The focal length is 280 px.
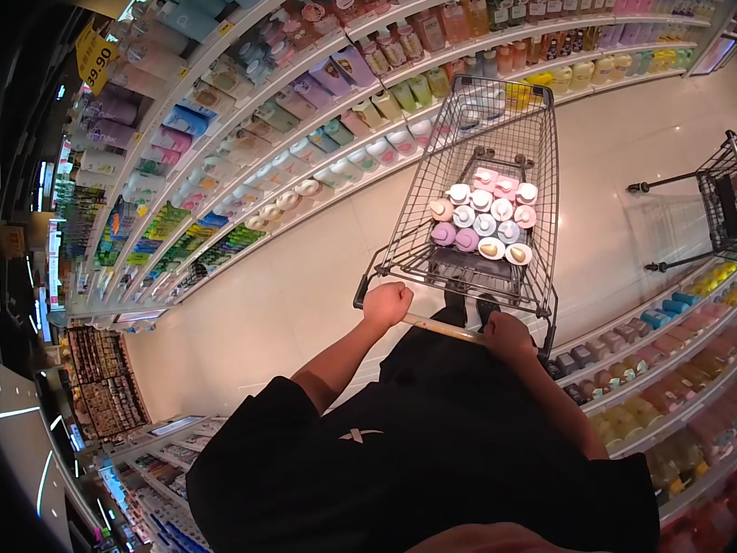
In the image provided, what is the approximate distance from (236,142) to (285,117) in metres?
0.25

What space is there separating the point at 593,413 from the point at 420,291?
1363 mm

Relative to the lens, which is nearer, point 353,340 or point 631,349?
point 353,340

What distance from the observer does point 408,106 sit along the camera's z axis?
3.879ft

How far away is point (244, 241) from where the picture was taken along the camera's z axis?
2.16m

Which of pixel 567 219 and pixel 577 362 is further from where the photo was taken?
pixel 567 219

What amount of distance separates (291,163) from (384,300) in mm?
1021

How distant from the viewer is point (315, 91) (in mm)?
934

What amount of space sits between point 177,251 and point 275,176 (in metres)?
1.18

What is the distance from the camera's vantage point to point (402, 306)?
0.67 metres

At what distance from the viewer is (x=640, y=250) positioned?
1150 mm

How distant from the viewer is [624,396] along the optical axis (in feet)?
2.08

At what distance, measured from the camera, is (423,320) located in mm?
673

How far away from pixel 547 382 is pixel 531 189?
0.65m

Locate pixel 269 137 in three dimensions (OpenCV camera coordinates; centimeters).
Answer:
(-44.7, -59.9, 107.7)

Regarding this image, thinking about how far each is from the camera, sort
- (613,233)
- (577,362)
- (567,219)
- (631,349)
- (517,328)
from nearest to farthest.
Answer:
(517,328)
(631,349)
(577,362)
(613,233)
(567,219)

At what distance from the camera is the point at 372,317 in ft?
2.21

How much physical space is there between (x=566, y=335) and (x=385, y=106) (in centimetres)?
164.3

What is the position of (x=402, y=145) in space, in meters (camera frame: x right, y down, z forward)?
(0.184, -0.742, 1.480)

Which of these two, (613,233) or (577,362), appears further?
(613,233)

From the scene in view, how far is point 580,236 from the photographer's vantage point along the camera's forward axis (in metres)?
1.40

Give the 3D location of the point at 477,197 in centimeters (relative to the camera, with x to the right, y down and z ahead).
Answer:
(37.1, -27.1, 89.5)

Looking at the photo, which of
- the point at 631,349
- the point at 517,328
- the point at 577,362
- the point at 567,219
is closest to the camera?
the point at 517,328
